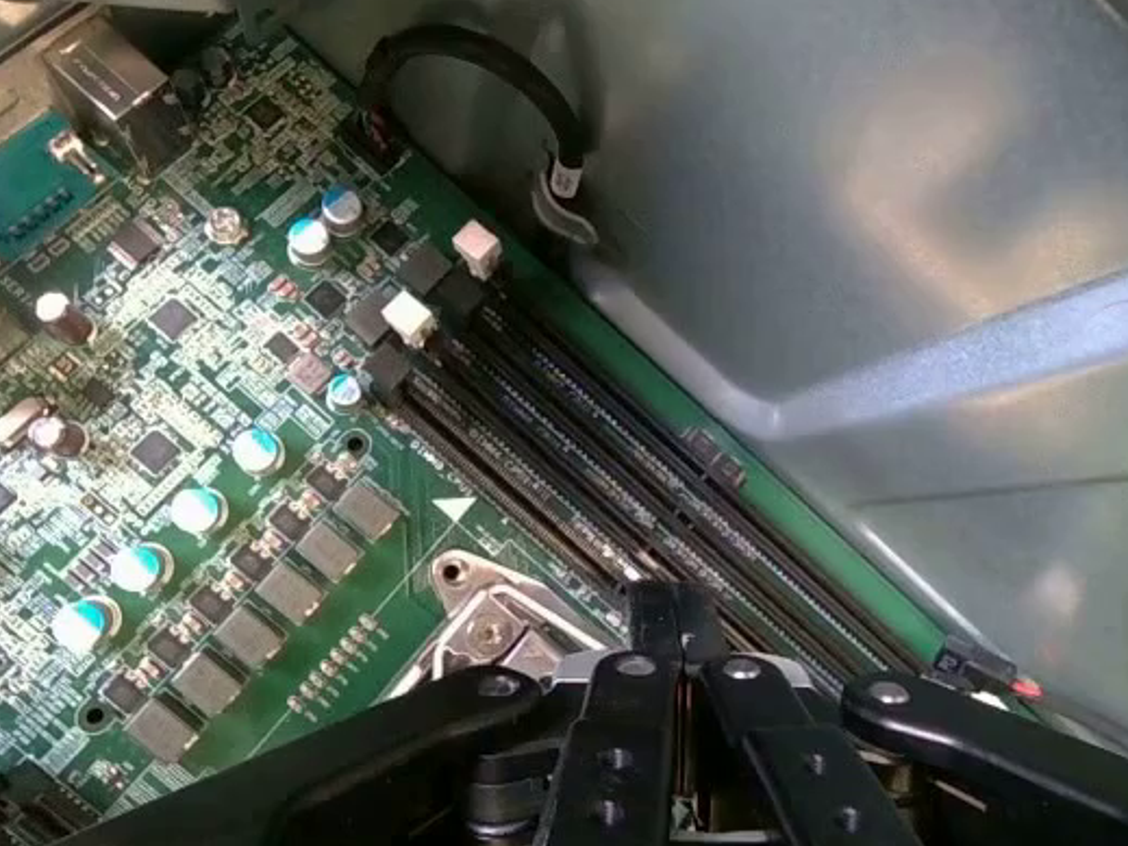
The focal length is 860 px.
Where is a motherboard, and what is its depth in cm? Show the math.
Pixel: (292, 381)
Opposite edges: (300, 43), (410, 669)
Apparent size = sqrt((410 - 300)^2 + (669 - 43)^2) = 636 px
True size ≈ 13.5 cm
Distance from the camera = focal length * true size / apparent size = 860 * 13.5 / 636 = 18.3 cm
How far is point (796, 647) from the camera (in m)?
0.189
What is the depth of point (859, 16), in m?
0.096
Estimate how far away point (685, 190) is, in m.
0.146
